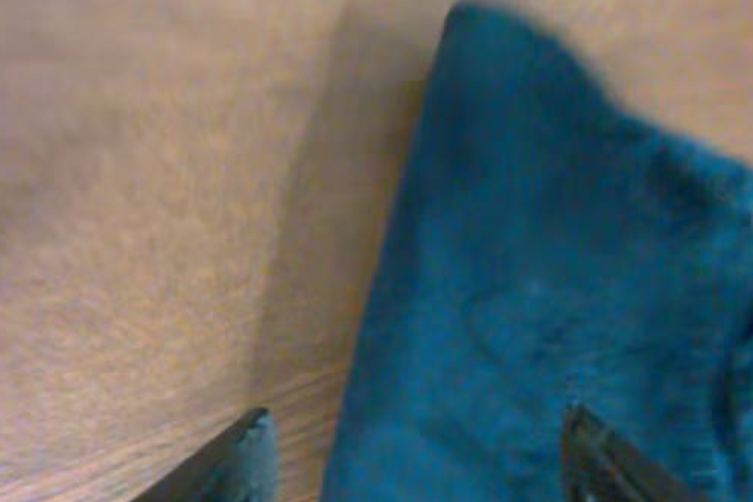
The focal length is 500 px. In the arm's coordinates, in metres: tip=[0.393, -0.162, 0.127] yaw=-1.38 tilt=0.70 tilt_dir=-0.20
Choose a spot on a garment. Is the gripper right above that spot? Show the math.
Garment: at (577, 286)
Where the gripper would land: (325, 383)
Gap right in the image: about 0.132 m
Gap up in the image: about 0.049 m
Image right, in the arm's axes = (cos(yaw), sin(yaw)) = (cos(-1.38), sin(-1.38)) = (0.190, -0.982)
Image up, in the arm's axes = (-sin(yaw), cos(yaw)) = (0.982, 0.190)
Move = gap right * image right + gap up * image up = 0.132 * (0.190, -0.982) + 0.049 * (0.982, 0.190) = (0.073, -0.120) m
New position = tip + move = (0.393, -0.162) + (0.073, -0.120) = (0.466, -0.282) m
Distance to move = sqrt(0.073^2 + (-0.120)^2) = 0.140 m
Lined up (within 0.02 m)? 0.140 >= 0.02, so no
